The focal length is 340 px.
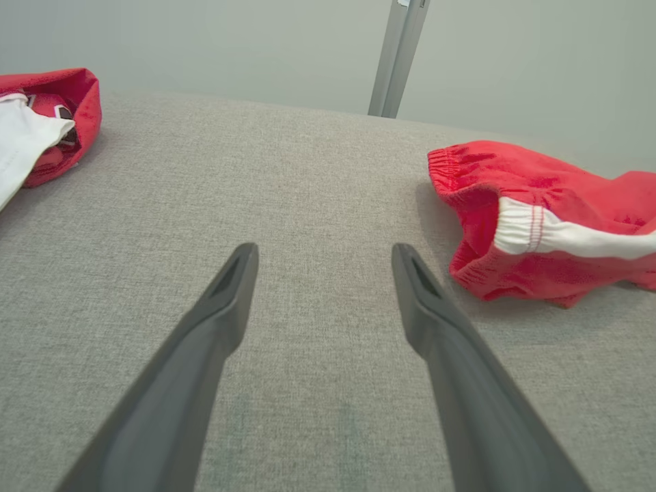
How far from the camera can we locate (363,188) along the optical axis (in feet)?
0.895

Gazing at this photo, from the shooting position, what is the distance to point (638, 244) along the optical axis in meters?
0.160

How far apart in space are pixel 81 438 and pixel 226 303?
11.4 centimetres

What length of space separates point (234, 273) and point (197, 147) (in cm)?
23.6

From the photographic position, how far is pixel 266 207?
239 millimetres

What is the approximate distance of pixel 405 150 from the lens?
340 mm

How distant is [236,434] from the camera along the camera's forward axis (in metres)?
0.143

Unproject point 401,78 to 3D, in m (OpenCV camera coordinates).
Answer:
(0.156, -0.355, 0.701)

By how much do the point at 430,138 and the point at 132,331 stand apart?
0.348 m

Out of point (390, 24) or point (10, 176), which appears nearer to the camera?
point (10, 176)

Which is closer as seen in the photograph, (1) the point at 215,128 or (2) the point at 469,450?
(2) the point at 469,450

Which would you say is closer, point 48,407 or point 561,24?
point 48,407

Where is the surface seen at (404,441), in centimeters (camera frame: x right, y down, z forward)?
(3.4, 8.7, 15.2)

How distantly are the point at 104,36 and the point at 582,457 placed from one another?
0.863 metres

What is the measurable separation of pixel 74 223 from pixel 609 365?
1.087 ft

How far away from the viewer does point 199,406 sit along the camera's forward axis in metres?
0.067

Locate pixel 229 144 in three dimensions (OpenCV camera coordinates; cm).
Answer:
(-8.9, -9.3, 29.9)

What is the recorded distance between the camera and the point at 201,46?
62.6 centimetres

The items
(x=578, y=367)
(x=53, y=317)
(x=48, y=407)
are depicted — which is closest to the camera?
(x=48, y=407)

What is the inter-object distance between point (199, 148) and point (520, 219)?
25.0cm

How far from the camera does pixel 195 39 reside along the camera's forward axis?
61.6 cm

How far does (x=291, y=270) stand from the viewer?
0.663ft

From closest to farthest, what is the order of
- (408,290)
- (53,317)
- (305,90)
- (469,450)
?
1. (469,450)
2. (408,290)
3. (53,317)
4. (305,90)
